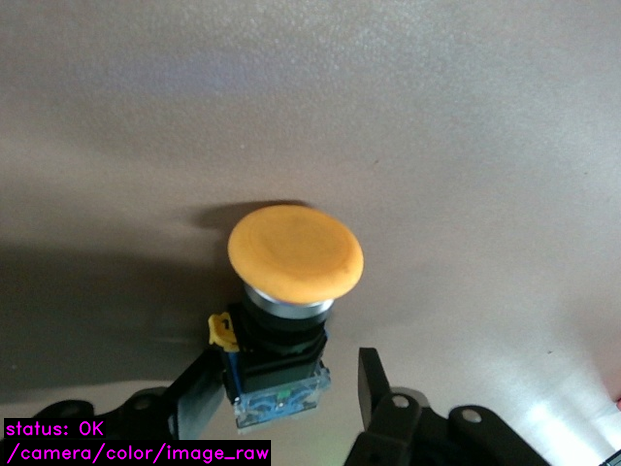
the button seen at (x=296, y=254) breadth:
37 millimetres
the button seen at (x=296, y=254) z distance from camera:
100 millimetres
